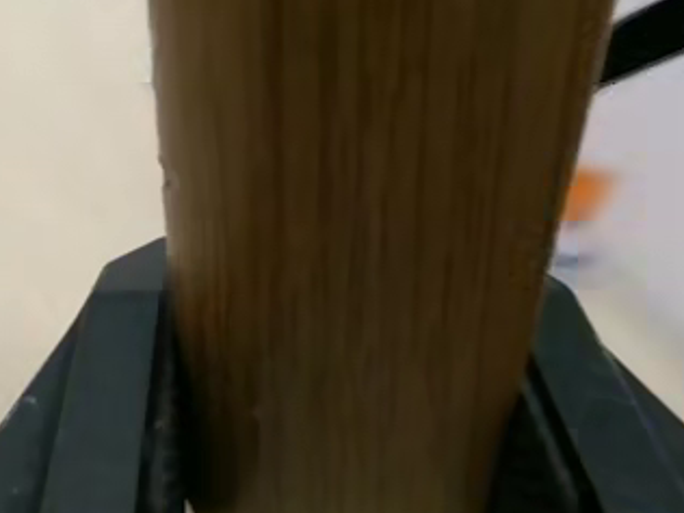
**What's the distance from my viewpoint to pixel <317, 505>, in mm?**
Around 75 millimetres.

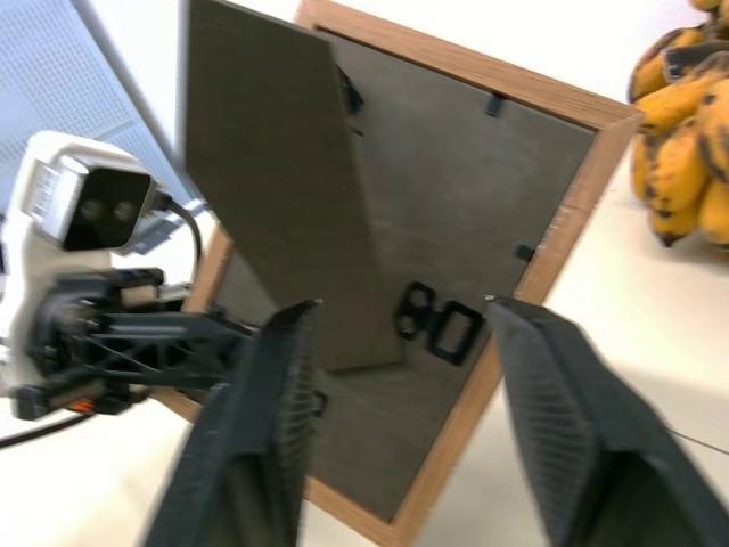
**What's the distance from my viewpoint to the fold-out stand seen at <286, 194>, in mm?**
Around 117 millimetres.

